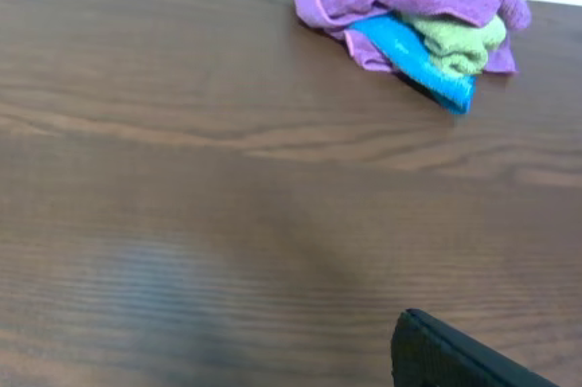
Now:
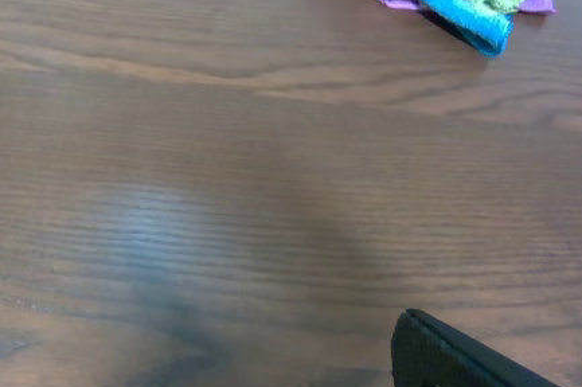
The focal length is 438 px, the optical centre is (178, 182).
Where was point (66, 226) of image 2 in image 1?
[74, 279]
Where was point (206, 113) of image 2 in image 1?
[199, 172]
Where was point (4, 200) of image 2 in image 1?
[18, 256]
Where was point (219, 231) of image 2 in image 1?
[211, 283]
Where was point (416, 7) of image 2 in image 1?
[390, 69]
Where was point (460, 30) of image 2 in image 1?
[430, 91]
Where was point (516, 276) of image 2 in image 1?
[482, 321]
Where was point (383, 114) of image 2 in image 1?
[360, 171]
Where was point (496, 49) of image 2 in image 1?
[462, 109]
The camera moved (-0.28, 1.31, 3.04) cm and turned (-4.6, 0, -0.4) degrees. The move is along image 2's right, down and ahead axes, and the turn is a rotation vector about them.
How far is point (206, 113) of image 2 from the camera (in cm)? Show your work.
Same point in image 1: (199, 172)
Lens distortion: small
Corrected for the turn = (199, 172) rotated by (4.6, 0, 0.4) degrees = (199, 137)
Parallax in y = 137 - 113 = 24 px
Pixels from centre = 137 - 182 = -45 px
Depth = (focal length · move down - pixels from centre · move ahead) / parallax = (438 · 1.31 - (-45) · 3.04) / 24 = (573.78 - (-136.8)) / 24 = 710.58 / 24 = 29.6 cm
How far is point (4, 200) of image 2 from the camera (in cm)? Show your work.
Same point in image 1: (18, 256)
Lens distortion: small
Corrected for the turn = (18, 256) rotated by (4.6, 0, 0.4) degrees = (19, 219)
Parallax in y = 219 - 200 = 19 px
Pixels from centre = 219 - 182 = 37 px
Depth = (focal length · move down - pixels from centre · move ahead) / parallax = (438 · 1.31 - 37 · 3.04) / 19 = (573.78 - 112.48) / 19 = 461.3 / 19 = 24.3 cm
